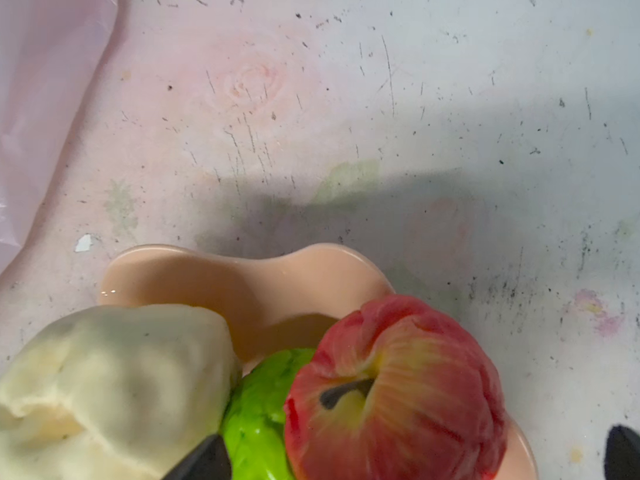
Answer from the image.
distance from camera to the surface at x=448, y=303 in centimetres? Return JSON.
Answer:
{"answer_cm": 21.6}
Is the surface at x=342, y=310 or is the red apple seen at x=395, y=416 the farther one from the camera? Return JSON.
Answer:
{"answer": "surface at x=342, y=310"}
Judging from the image, how far is the surface at x=343, y=4 from the surface at x=381, y=198 in centimetres? Return JSON.
Answer:
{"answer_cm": 12.7}
Determine the distance from the red apple seen at x=395, y=416 to the surface at x=302, y=177. (in centimetres) Return JSON.
Answer:
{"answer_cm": 17.1}
Depth estimate for the surface at x=302, y=177, please. (in centimetres) Return JSON.
Answer:
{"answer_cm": 25.2}
Estimate the distance from the camera to the surface at x=381, y=198. (in centimetres) Return JSON.
Answer:
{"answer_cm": 23.5}
Along the viewing direction, how far away is the surface at x=343, y=4 in centimetres? Return JSON.
Answer:
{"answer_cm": 26.0}
